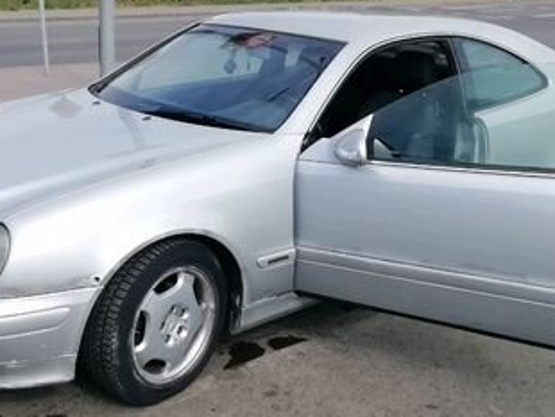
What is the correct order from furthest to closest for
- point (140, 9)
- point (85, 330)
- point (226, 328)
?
1. point (140, 9)
2. point (226, 328)
3. point (85, 330)

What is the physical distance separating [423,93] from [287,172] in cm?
66

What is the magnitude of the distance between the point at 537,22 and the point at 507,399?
67.1 feet

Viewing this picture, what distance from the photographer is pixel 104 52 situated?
25.6 ft

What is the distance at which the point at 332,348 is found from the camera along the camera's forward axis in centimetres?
402

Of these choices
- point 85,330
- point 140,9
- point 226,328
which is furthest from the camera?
point 140,9

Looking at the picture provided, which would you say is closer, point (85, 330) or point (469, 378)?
point (85, 330)

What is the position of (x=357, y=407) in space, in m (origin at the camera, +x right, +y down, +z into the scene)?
(0.30, 0.77, 3.52)

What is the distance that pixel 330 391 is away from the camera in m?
3.63

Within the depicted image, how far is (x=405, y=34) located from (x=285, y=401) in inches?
71.4

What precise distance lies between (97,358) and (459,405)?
1.44 m

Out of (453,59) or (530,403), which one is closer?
(530,403)

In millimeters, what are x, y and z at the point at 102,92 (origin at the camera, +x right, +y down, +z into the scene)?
(-923, -615, 4575)

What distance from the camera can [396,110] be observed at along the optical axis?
3.64m

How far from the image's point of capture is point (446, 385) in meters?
3.75

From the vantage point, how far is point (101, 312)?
3122mm

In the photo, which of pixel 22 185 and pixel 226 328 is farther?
pixel 226 328

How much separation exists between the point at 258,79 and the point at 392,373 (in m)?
1.45

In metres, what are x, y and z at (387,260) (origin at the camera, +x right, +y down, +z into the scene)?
(0.43, 0.20, 3.55)

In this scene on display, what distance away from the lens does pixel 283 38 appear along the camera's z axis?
428cm

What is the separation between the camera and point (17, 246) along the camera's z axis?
293 centimetres

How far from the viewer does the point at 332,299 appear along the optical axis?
147 inches

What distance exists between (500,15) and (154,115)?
2241 cm
